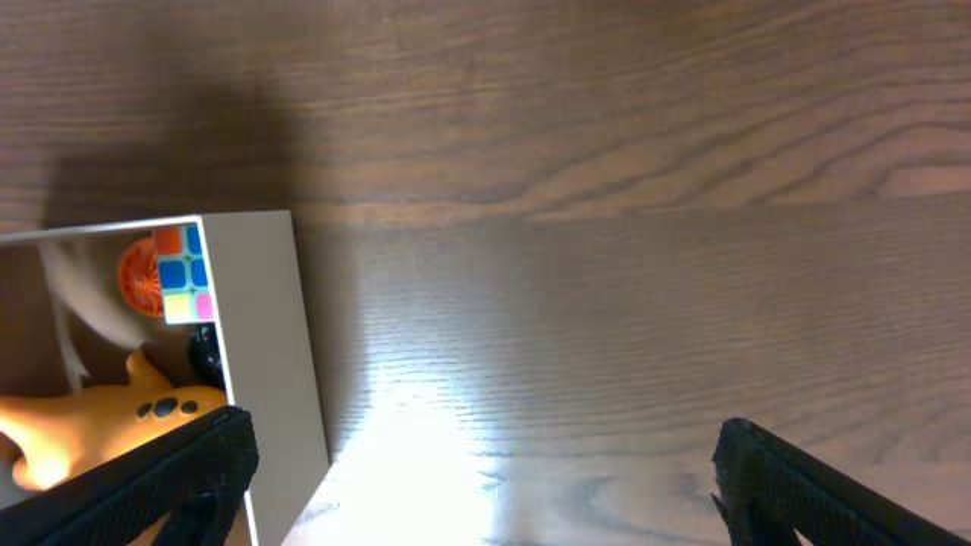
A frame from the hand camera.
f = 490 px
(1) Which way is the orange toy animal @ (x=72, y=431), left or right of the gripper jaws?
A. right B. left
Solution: B.
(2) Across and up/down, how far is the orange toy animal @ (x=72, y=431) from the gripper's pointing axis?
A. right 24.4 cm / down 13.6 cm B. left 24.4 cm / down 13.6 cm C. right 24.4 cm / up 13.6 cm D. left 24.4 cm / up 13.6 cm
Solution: B.
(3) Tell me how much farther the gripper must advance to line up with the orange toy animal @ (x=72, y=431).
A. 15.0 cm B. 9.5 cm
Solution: A.
